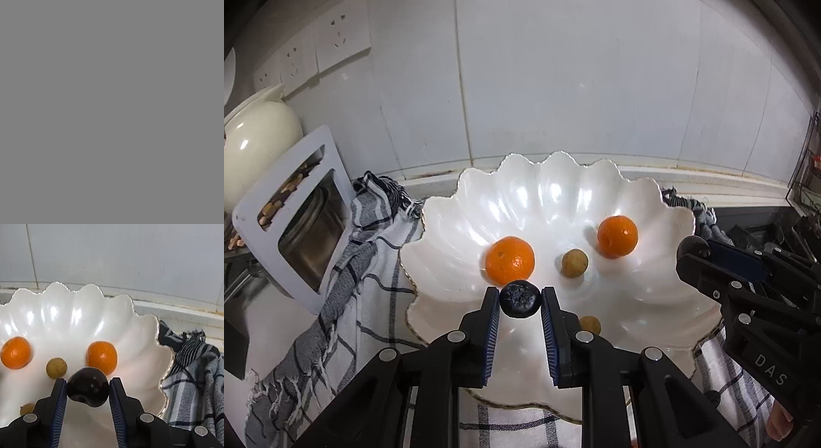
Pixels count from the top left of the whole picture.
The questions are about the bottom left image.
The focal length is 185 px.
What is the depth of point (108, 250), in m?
0.267
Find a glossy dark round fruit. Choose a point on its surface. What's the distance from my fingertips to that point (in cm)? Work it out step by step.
Where the fingertips would meet: at (89, 384), depth ≈ 12.9 cm
Glossy dark round fruit: at (88, 391), depth ≈ 10.7 cm
Forward = object depth - fingertip depth = 10.7 - 12.9 = -2.2 cm
Right of the fingertips ≈ 0.0 cm
Down from the fingertips ≈ -0.2 cm
Straight-line distance = √(forward² + right² + down²) = √((-2.2)² + 0.0² + (-0.2)²) = 2.2 cm
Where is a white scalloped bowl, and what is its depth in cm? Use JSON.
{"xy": [55, 313], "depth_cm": 30.3}
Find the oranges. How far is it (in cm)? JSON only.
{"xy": [16, 353], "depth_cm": 23.0}
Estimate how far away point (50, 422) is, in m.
0.072
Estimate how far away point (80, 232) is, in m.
0.259
